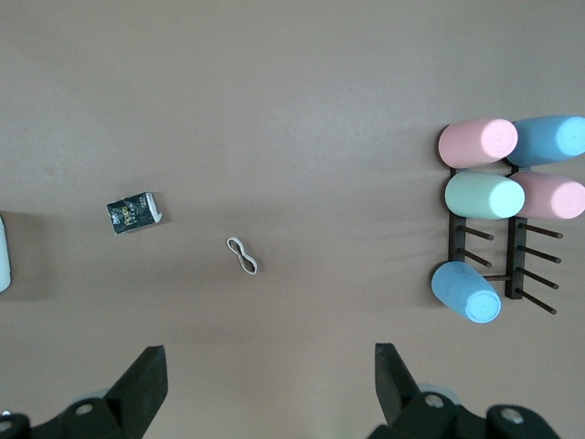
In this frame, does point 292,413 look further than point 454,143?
Yes

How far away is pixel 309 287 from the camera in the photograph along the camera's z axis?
64.0 centimetres

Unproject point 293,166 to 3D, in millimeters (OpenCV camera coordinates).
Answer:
(-2, -92, 603)

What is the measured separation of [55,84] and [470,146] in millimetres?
662

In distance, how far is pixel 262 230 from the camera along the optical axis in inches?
24.51

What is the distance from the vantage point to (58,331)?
649 mm

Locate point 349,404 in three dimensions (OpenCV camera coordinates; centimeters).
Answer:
(10.6, 35.5, 68.0)

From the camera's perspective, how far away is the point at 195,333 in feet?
2.14

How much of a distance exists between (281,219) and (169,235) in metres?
0.20

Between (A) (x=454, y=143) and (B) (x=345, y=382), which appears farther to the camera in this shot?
(B) (x=345, y=382)

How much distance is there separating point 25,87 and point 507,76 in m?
0.79

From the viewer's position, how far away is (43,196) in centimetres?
60.7

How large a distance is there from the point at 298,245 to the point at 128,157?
0.33 m

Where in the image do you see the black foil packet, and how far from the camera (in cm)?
(134, 213), 59.8 cm

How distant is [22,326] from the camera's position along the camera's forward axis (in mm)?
646

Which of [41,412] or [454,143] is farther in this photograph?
[41,412]

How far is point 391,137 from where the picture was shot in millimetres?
594

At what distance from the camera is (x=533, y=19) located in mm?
563

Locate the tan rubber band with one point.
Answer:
(242,255)
